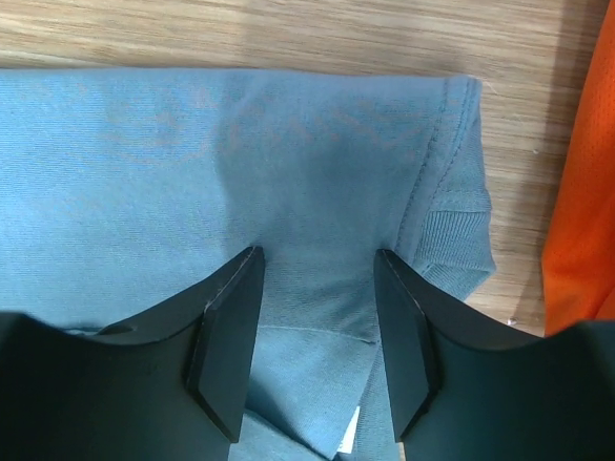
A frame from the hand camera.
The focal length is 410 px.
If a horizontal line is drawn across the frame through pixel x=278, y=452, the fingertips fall above it.
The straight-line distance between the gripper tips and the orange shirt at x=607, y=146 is 9.9 centimetres.
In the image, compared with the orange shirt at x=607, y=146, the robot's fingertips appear lower.
